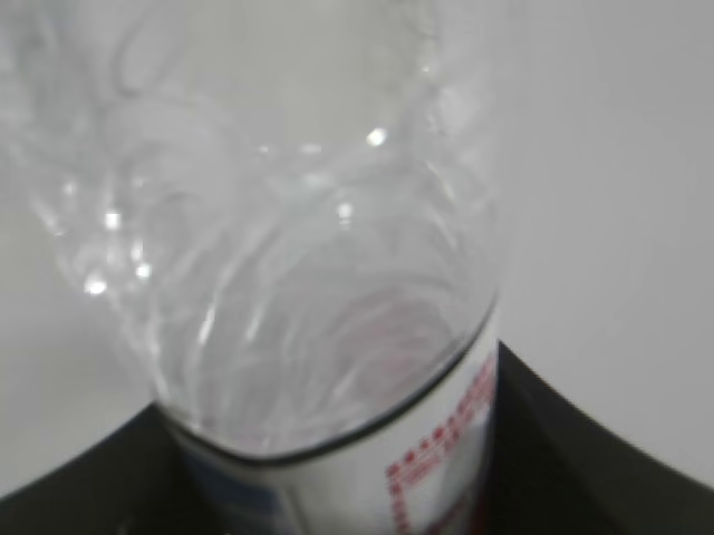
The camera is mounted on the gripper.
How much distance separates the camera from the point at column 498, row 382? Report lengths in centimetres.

9.4

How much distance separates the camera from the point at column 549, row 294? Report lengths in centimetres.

30.0

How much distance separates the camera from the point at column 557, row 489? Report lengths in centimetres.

6.8

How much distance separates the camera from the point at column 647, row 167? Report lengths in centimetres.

30.4

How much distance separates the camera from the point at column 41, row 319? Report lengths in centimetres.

20.7

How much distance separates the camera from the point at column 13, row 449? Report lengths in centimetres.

20.2

